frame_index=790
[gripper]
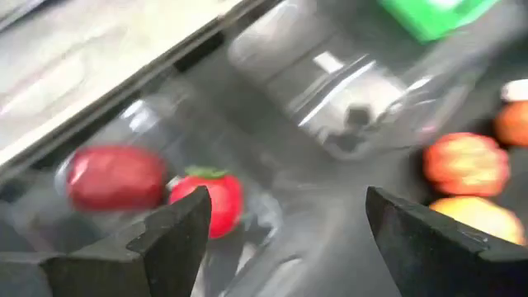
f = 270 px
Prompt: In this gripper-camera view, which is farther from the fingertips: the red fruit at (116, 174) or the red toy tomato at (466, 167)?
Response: The red toy tomato

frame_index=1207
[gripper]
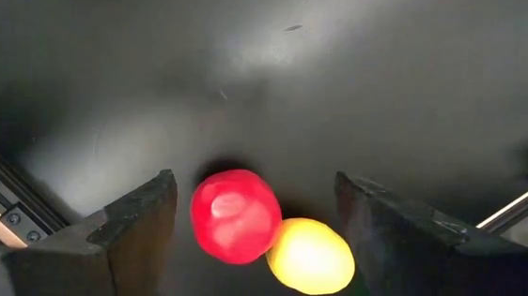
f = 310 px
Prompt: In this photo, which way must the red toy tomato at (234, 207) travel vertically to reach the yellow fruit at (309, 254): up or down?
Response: Down

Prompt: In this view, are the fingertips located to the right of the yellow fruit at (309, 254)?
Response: No

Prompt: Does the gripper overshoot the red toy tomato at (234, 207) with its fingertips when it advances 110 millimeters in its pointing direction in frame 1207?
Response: Yes

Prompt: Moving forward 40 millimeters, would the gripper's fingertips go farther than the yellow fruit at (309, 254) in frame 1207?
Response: No

